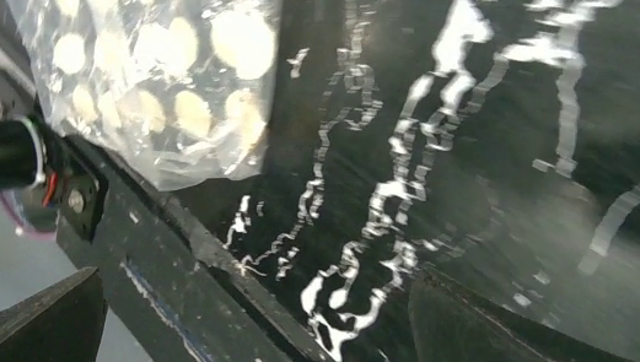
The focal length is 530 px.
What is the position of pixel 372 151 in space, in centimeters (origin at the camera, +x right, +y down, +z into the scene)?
(2.4, -1.4, 25.9)

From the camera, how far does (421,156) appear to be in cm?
24.5

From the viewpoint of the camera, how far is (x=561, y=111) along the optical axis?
8.17 inches

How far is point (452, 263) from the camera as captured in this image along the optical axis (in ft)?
0.806

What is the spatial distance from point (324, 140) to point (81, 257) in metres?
0.301

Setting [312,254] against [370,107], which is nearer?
[370,107]

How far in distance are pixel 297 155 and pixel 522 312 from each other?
13.2 centimetres

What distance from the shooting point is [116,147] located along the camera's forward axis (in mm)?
380

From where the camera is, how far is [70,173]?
43.8 cm

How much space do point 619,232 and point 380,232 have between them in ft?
0.330

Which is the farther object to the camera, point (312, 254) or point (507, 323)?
point (312, 254)

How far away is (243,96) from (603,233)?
0.580ft

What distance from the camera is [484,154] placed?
0.747ft

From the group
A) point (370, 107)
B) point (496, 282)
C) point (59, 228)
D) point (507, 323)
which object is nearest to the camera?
point (507, 323)

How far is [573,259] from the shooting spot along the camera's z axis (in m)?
0.215

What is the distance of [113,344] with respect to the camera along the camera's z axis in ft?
1.500

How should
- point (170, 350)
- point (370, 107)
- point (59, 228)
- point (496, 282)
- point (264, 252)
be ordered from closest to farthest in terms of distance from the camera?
point (496, 282)
point (370, 107)
point (264, 252)
point (170, 350)
point (59, 228)

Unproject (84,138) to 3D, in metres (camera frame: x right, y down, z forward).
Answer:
(-0.192, -0.035, 0.415)

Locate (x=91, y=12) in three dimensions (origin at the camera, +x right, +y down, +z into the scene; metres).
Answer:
(-0.161, -0.119, 0.365)

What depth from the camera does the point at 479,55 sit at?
8.72 inches

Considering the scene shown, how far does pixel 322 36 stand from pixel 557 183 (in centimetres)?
12.5

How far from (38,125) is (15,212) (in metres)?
0.146

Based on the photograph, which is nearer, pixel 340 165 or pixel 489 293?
pixel 489 293
